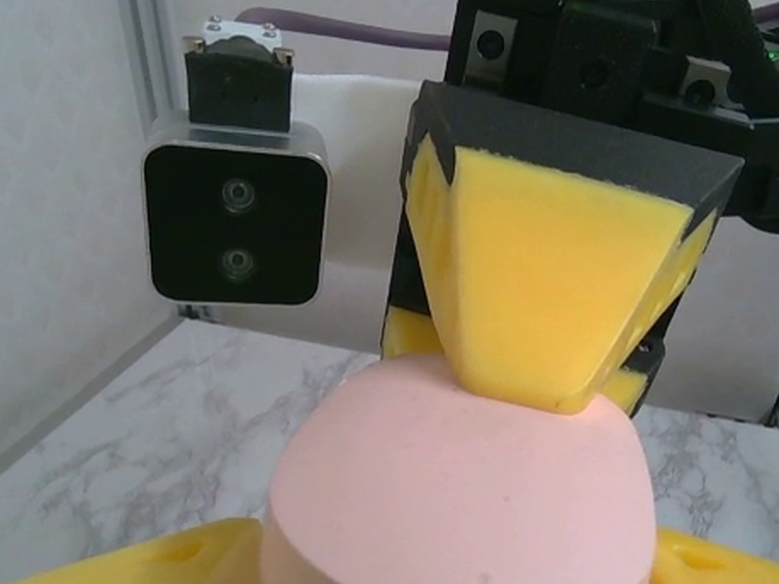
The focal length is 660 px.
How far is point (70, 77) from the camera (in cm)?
62.5
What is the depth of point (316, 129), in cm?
16.4
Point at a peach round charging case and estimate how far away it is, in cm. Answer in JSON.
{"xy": [460, 539], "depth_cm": 5.8}
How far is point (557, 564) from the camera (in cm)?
5.7
